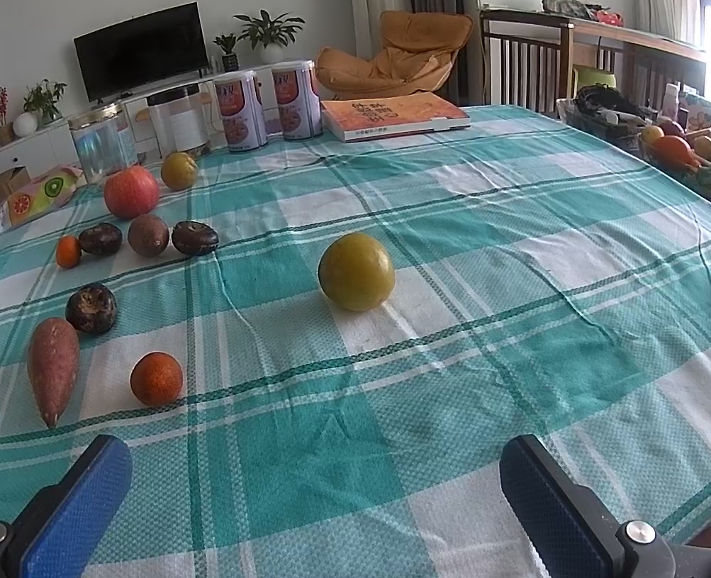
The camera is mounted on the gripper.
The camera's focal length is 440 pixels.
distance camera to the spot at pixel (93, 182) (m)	0.57
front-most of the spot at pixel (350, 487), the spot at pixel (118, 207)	spot at pixel (350, 487)
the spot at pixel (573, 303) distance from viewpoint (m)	0.29
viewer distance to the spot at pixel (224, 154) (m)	0.62
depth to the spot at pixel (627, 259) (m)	0.33
